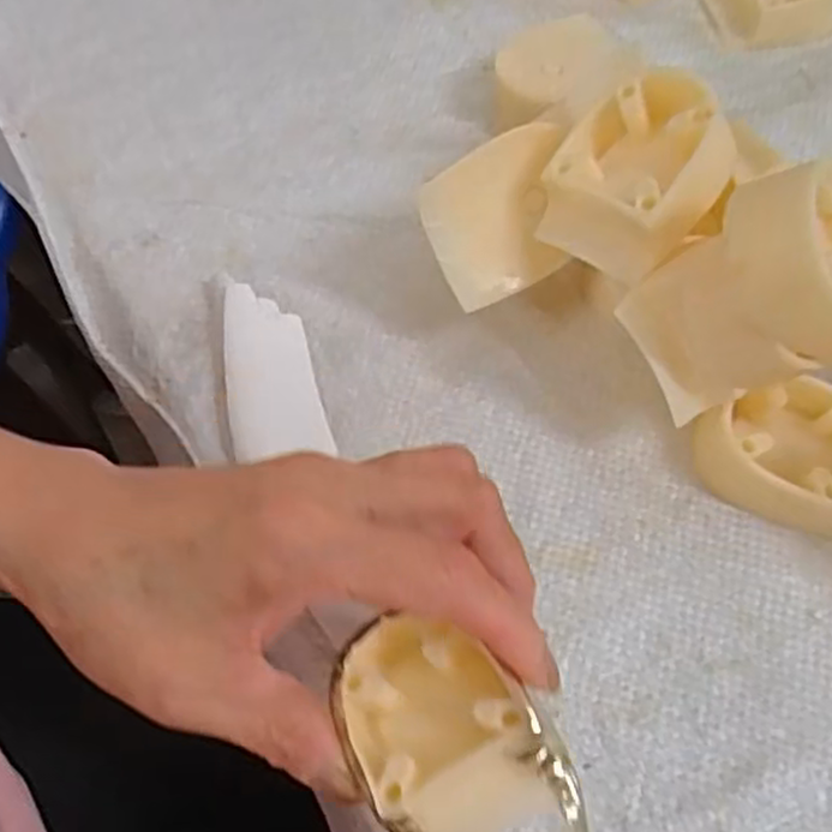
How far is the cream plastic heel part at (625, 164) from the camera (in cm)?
27.5
